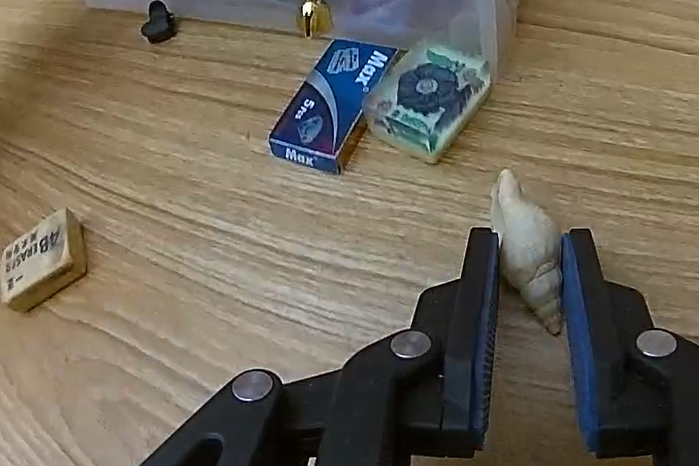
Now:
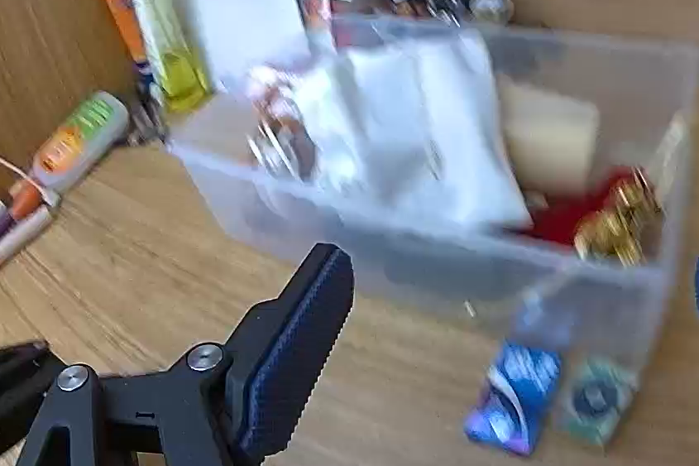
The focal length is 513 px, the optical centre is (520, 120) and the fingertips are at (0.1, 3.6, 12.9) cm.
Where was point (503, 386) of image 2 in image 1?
[319, 85]
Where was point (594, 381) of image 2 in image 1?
[428, 67]
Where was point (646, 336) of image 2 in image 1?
[493, 1]
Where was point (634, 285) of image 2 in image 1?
out of view
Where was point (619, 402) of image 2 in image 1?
[460, 92]
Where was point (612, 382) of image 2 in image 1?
[451, 68]
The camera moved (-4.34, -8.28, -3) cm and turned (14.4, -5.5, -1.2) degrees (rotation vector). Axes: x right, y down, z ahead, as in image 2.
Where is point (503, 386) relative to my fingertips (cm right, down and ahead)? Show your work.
In image 1: (319, 85)
Lens distortion: too large to triangulate
Depth ≈ 19.4 cm
Right of the camera ≈ -0.7 cm
Down from the camera ≈ 11.1 cm
From the fingertips = (right, down, depth) − fingertips = (-0.7, 11.1, 19.4) − (0.1, 3.6, 12.9) = (-0.8, 7.5, 6.5) cm
Between the fingers? no
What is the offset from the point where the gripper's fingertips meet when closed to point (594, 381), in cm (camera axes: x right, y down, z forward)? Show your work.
In image 1: (428, 67)
Lens distortion: too large to triangulate
Depth ≈ 18.9 cm
Right of the camera ≈ 3.0 cm
Down from the camera ≈ 10.7 cm
From the fingertips = (right, down, depth) − fingertips = (3.0, 10.7, 18.9) − (0.1, 3.6, 12.9) = (2.9, 7.1, 6.0) cm
Between the fingers? no
